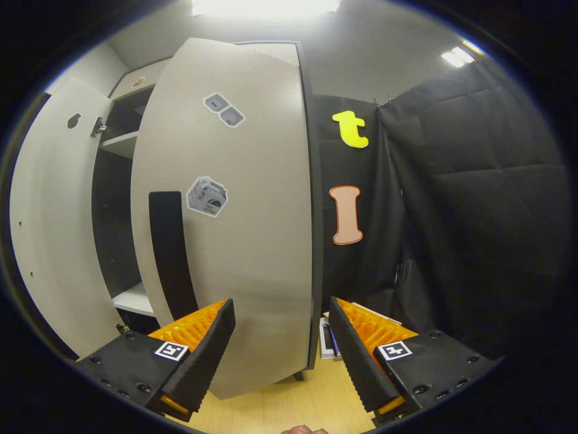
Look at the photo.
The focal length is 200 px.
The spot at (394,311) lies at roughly 80.5cm from the camera.
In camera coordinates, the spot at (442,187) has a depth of 59.0cm.
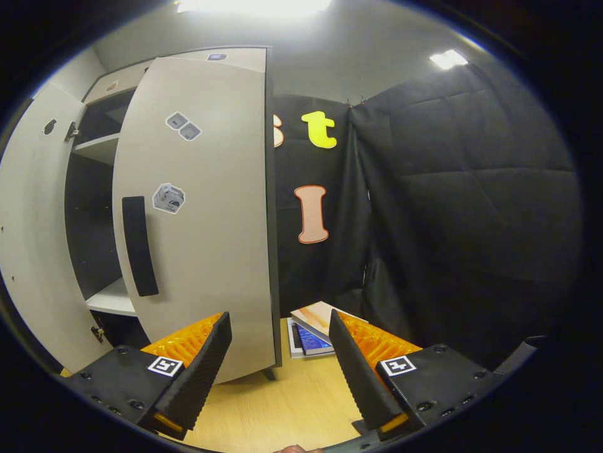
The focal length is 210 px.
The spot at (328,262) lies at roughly 99.2cm from the camera.
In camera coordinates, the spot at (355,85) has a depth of 104.7cm.
